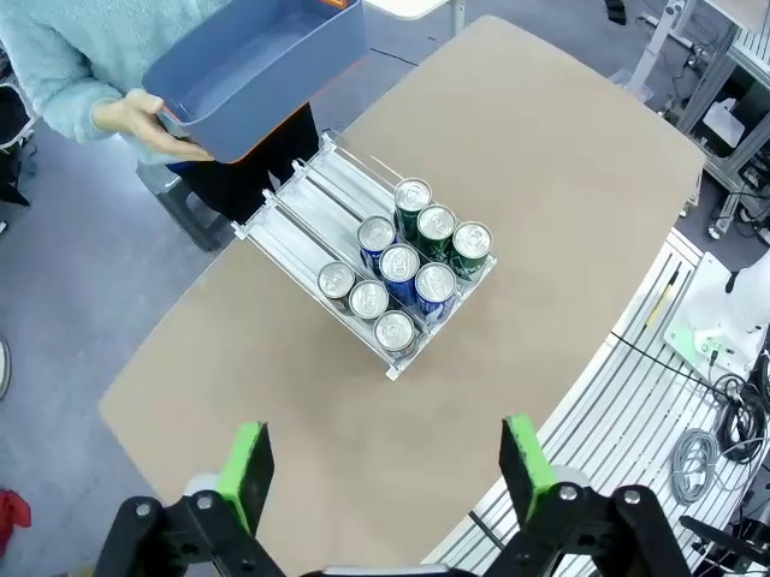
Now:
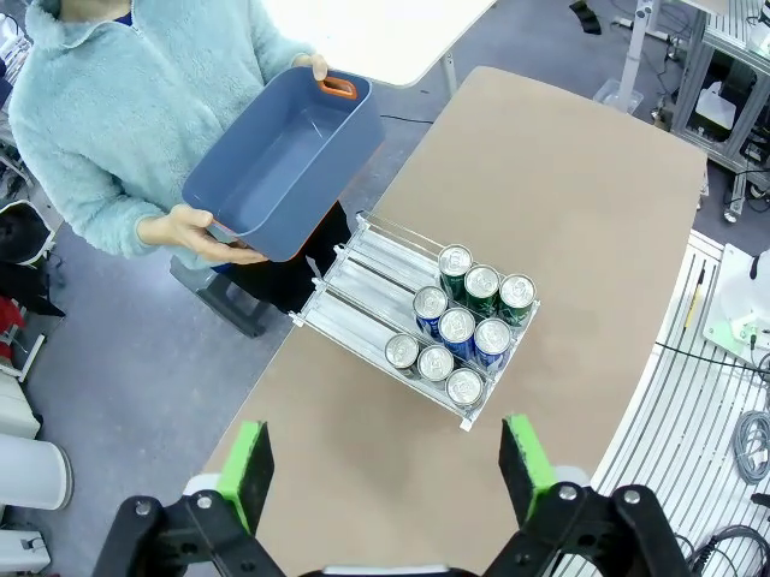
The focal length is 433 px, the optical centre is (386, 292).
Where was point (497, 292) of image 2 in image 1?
[450, 237]
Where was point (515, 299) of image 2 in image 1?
[468, 248]
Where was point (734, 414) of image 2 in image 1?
[679, 427]
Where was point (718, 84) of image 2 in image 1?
[732, 101]
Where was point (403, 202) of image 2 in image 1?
[376, 130]
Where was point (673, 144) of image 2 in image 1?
[673, 137]
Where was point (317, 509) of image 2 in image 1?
[224, 434]
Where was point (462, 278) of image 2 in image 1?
[416, 215]
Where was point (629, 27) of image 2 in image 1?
[655, 24]
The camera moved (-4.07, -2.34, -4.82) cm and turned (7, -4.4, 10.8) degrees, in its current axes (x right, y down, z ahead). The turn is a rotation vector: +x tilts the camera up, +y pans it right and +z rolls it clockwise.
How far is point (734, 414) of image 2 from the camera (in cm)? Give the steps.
In image 1: (679, 427)
Lens distortion: too large to triangulate
Estimated depth ≈ 66.6 cm
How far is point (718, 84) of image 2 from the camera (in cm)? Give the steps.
In image 1: (732, 101)
Lens distortion: too large to triangulate
Estimated depth ≈ 144.1 cm
